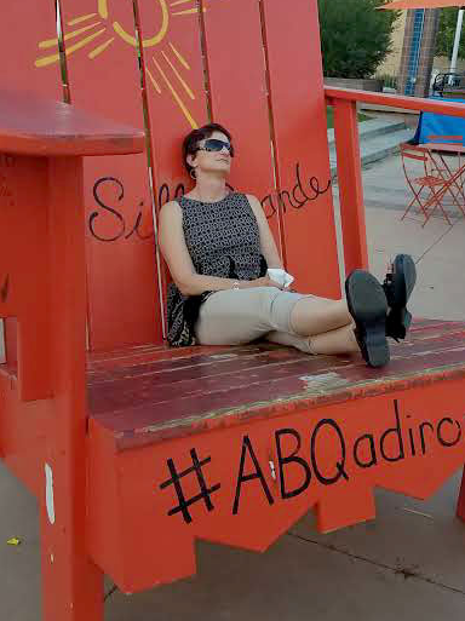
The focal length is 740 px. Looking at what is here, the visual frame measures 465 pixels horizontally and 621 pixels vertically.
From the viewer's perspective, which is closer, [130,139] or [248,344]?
[130,139]

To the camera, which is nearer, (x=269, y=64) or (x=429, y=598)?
(x=429, y=598)

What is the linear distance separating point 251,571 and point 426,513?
55 centimetres

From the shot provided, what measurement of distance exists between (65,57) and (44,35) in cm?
9

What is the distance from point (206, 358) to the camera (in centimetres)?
171

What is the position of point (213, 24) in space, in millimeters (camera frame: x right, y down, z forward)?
(-63, -931, 2349)

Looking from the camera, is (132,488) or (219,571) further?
(219,571)

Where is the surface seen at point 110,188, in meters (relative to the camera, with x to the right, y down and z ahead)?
(-0.35, -0.35, 2.13)

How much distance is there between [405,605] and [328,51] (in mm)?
16535

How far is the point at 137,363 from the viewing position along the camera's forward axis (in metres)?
1.70

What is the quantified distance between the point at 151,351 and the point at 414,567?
2.70 ft

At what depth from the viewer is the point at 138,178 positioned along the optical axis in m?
2.19

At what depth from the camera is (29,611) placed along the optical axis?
1.63 meters

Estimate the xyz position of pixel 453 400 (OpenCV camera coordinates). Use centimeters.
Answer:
(44, 18, 148)

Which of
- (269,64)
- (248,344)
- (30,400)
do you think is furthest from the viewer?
(269,64)

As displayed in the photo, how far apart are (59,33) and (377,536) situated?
161 cm

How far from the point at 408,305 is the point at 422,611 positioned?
2002 mm

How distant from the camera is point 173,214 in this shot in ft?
7.11

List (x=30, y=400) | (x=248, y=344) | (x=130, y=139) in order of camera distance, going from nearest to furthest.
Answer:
1. (x=130, y=139)
2. (x=30, y=400)
3. (x=248, y=344)

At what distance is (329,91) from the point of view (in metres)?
2.41

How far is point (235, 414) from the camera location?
1.23 meters

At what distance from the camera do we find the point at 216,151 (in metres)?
2.19

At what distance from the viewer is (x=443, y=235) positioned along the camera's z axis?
5274mm
